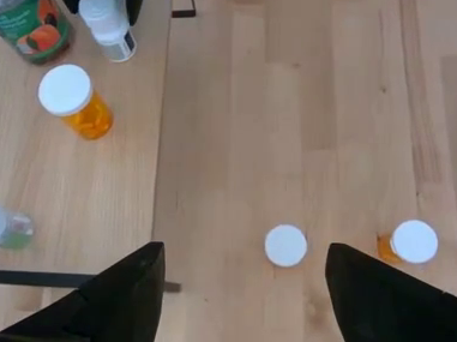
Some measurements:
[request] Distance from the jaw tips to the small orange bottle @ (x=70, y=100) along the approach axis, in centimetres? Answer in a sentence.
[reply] The gripper's remaining advance to be level with the small orange bottle @ (x=70, y=100) is 24cm.
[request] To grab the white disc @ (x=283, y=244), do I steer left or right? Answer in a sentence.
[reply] Measured against the claw, the white disc @ (x=283, y=244) lies right.
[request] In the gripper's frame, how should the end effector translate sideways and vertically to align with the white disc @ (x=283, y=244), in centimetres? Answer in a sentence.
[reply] The in-plane displacement from the gripper axis to the white disc @ (x=283, y=244) amounts to 7cm right and 13cm down.
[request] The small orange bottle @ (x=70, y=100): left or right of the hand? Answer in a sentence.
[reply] Relative to the end effector, the small orange bottle @ (x=70, y=100) falls on the left.
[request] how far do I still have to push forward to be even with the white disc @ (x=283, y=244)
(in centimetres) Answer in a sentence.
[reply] The remaining forward travel before the fingers are even with the white disc @ (x=283, y=244) is 28cm.
